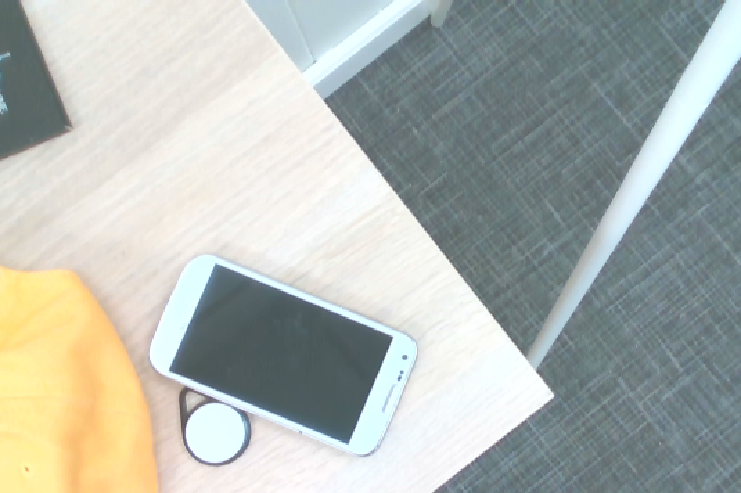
The real-world length of the white phone @ <286, 353> comes to approximately 128 millimeters.
From the image, the width of the white phone @ <286, 353> is estimated at 67 millimeters.
The small round white tag @ <215, 431> has a width of 36 millimeters.
The white phone @ <286, 353> appears at a camera distance of 430 millimeters.
